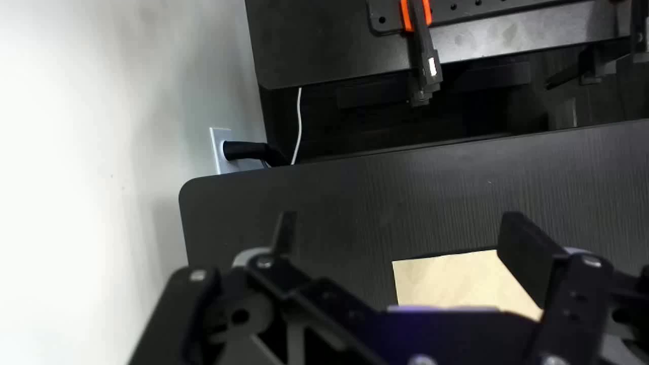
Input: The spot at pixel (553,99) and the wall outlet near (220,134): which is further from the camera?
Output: the spot at pixel (553,99)
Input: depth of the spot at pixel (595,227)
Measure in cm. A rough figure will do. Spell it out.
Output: forty-two centimetres
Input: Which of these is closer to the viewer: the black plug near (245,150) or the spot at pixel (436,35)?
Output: the spot at pixel (436,35)
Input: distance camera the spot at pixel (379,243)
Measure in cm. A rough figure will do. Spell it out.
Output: forty-five centimetres
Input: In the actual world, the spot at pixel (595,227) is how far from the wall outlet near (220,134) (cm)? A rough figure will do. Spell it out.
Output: sixty-four centimetres
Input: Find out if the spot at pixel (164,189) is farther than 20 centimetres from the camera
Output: yep
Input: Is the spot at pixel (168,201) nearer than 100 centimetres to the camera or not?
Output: yep
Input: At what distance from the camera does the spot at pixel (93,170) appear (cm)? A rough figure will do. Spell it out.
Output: forty-six centimetres
